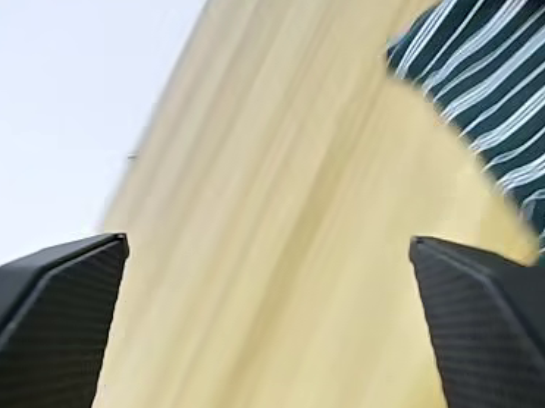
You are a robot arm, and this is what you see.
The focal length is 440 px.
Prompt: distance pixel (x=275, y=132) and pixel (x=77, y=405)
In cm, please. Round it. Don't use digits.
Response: Thirty-nine centimetres.

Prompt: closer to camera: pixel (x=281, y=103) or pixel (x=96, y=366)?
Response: Pixel (x=96, y=366).

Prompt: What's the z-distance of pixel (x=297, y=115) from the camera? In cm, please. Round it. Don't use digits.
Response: Forty-two centimetres.

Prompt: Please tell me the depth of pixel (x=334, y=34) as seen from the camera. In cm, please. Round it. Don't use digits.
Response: Forty-three centimetres.

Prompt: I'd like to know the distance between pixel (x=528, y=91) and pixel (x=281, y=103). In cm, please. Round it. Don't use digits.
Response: Twenty-five centimetres.

